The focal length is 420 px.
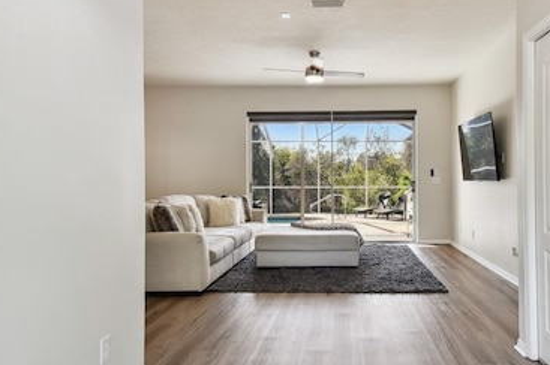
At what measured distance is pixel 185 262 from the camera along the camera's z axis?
4372mm

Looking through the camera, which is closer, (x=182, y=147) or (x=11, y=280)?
(x=11, y=280)

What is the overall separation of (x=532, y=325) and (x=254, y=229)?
454cm

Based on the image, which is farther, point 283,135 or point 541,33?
point 283,135

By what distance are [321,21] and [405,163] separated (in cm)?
390

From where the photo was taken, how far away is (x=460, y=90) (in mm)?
6371

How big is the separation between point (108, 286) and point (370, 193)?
19.7 feet

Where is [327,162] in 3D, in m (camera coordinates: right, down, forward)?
(1.00, -0.37, 7.65)

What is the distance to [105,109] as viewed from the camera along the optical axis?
2.24 m

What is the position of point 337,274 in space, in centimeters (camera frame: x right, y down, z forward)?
(76, 108, 491)

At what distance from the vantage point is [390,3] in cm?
377

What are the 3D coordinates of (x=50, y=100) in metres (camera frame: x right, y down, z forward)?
(-0.87, -0.32, 1.83)

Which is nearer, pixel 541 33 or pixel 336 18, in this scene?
pixel 541 33

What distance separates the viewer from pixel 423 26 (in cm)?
429

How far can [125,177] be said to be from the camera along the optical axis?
2428 millimetres

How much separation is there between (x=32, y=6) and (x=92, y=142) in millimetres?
613

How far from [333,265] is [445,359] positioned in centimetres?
273

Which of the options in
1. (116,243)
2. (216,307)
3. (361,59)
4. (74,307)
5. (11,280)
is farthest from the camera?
(361,59)

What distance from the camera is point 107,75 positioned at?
226cm

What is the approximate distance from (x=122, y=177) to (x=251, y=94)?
5.37 metres

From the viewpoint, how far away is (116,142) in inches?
92.2

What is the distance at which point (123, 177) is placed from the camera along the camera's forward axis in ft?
7.92

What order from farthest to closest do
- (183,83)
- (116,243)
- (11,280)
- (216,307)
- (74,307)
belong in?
(183,83) > (216,307) > (116,243) > (74,307) > (11,280)
